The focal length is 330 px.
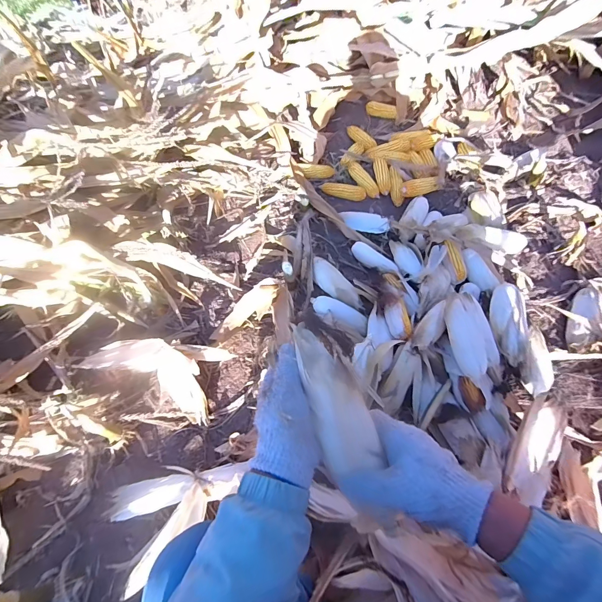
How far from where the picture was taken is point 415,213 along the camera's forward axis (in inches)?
43.59

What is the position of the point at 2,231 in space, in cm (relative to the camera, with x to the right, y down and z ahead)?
(-95.2, -22.1, 106.3)

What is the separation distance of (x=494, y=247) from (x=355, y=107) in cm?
100.2

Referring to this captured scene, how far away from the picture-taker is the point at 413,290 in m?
0.943

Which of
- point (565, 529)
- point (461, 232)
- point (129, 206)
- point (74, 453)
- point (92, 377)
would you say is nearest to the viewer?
point (565, 529)

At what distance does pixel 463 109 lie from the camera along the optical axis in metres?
1.497

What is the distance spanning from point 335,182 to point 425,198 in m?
0.343

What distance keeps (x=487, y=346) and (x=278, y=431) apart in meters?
0.643

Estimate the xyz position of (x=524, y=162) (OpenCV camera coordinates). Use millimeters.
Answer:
(778, -482, 1160)

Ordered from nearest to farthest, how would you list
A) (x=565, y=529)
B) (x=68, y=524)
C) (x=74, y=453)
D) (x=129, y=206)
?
(x=565, y=529) < (x=68, y=524) < (x=74, y=453) < (x=129, y=206)

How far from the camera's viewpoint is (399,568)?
21.15 inches

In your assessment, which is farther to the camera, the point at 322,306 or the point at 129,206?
the point at 129,206

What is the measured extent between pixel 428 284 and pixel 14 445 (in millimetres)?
1056

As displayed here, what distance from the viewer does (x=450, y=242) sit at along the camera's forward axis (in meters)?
1.015

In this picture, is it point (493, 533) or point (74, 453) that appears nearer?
point (493, 533)

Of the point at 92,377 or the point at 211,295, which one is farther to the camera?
the point at 211,295

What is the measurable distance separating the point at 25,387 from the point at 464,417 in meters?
1.113

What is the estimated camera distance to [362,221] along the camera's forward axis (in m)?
1.159

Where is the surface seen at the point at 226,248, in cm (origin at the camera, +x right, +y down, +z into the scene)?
(-26.2, -18.6, 117.5)

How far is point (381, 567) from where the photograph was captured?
1.717 feet

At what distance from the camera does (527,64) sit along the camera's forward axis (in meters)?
1.625

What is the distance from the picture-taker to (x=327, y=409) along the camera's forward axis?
1.187 feet

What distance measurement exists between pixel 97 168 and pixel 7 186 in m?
0.240
